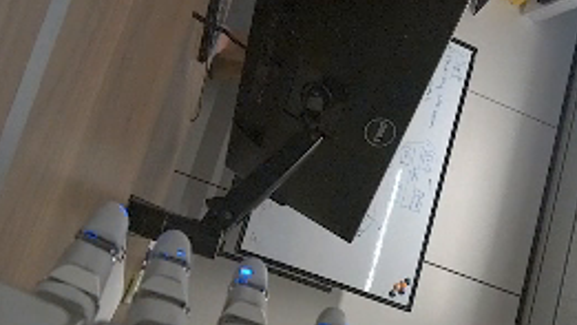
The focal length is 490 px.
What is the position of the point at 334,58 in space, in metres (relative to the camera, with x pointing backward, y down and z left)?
(-0.971, -0.178, -0.095)

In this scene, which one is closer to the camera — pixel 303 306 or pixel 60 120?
pixel 60 120

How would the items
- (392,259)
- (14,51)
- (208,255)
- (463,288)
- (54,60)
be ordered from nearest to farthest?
(14,51)
(54,60)
(208,255)
(392,259)
(463,288)

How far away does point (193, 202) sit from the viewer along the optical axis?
2.23 m

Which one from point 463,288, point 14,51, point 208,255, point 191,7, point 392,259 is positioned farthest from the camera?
point 463,288

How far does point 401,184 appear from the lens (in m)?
2.09

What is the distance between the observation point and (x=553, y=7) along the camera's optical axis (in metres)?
2.57

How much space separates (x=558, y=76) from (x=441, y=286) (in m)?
1.25

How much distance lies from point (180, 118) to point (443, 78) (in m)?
1.43

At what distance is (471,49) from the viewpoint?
224.6cm

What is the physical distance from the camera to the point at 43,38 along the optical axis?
0.918 ft

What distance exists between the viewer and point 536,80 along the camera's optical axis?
256.7 centimetres

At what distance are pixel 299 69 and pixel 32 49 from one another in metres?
0.77

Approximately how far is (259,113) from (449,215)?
155.5 centimetres

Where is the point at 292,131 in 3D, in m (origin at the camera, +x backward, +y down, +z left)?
(-1.092, -0.056, -0.015)

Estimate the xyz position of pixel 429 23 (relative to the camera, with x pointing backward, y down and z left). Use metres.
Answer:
(-0.864, -0.217, -0.249)

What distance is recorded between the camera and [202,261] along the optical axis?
85.87 inches

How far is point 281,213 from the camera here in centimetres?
203.6

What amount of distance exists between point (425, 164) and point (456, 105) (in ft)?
0.97

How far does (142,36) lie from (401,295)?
5.875ft

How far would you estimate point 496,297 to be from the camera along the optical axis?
89.80 inches

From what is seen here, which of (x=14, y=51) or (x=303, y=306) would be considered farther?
(x=303, y=306)

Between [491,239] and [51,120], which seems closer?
[51,120]
